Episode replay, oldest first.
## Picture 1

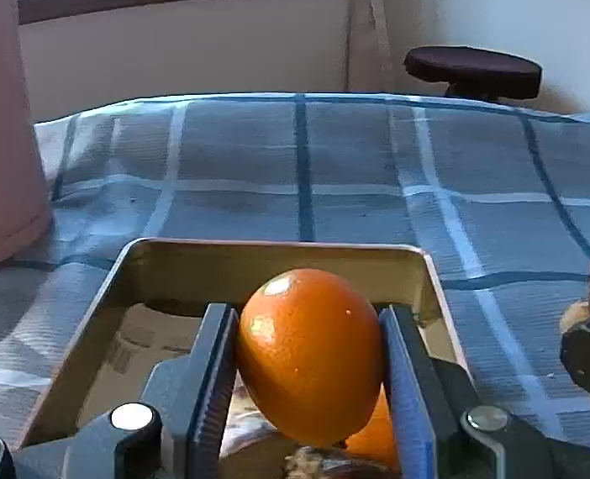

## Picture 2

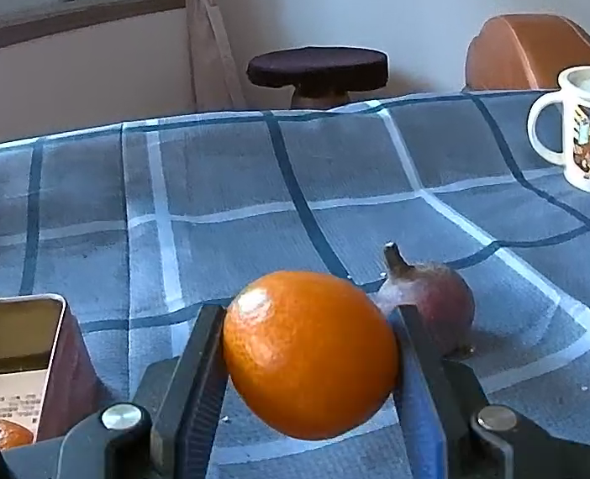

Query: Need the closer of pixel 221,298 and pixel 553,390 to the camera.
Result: The closer one is pixel 553,390.
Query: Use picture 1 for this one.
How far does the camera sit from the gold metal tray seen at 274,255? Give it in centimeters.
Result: 25.5 centimeters or so.
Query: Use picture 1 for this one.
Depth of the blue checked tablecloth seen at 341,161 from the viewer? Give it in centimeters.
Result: Looks like 40.0 centimeters.
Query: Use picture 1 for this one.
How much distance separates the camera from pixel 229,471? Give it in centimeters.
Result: Its depth is about 16.4 centimeters.
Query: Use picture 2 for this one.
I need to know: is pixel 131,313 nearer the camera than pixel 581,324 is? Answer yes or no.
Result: no
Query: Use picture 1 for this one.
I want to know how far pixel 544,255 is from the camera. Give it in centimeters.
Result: It's 32.0 centimeters away.
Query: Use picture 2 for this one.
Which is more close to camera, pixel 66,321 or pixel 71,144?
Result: pixel 66,321
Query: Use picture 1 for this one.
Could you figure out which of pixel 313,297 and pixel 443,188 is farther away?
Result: Pixel 443,188, I'd say.
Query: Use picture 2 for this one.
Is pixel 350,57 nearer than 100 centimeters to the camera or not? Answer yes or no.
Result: no
